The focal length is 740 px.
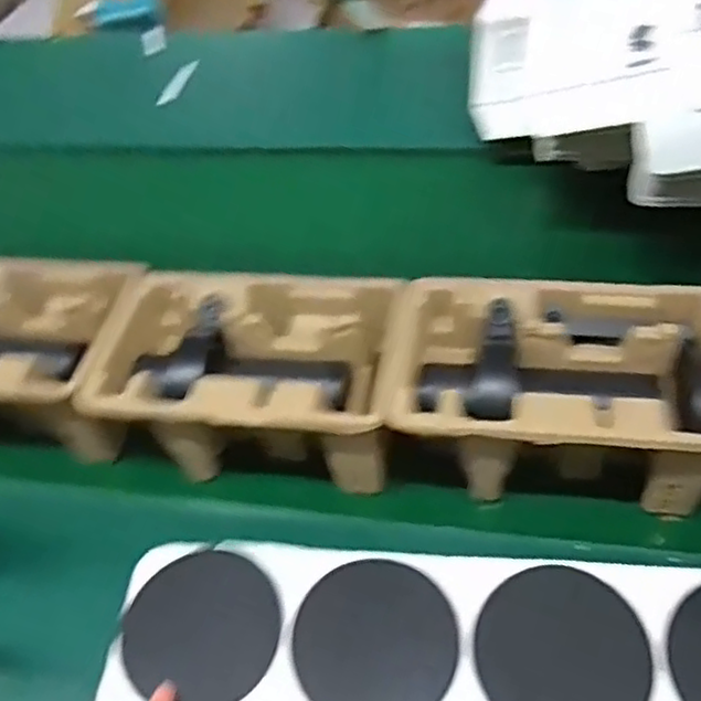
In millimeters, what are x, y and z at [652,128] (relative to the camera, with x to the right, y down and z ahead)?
(283, -208, 688)

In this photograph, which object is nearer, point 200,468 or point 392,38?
point 200,468

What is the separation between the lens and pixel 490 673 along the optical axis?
1.297 feet

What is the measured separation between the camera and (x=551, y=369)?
21.64 inches

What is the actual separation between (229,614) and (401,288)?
273mm

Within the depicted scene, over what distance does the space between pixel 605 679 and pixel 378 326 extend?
0.293 m

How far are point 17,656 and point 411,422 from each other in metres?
0.333

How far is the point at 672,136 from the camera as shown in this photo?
26.54 inches

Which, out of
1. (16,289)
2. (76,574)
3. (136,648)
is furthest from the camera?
(16,289)

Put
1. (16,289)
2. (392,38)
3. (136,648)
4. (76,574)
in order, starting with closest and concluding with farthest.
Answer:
1. (136,648)
2. (76,574)
3. (16,289)
4. (392,38)

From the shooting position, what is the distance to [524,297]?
1.818 feet

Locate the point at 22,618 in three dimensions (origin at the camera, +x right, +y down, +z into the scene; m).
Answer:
(-0.242, 0.198, 0.555)

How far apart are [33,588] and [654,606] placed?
0.439 m

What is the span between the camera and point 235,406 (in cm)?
52.7

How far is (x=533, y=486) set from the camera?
57.0cm

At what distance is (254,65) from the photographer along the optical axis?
1281 mm

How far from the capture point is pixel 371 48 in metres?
1.167

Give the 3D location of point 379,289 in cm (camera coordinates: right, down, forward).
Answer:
(2.3, -4.8, 58.5)

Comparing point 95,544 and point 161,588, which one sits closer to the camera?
point 161,588

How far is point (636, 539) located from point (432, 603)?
18.9cm

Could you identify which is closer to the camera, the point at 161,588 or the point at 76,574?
the point at 161,588

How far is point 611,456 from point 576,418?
9.2 centimetres

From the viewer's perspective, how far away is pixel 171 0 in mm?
2256
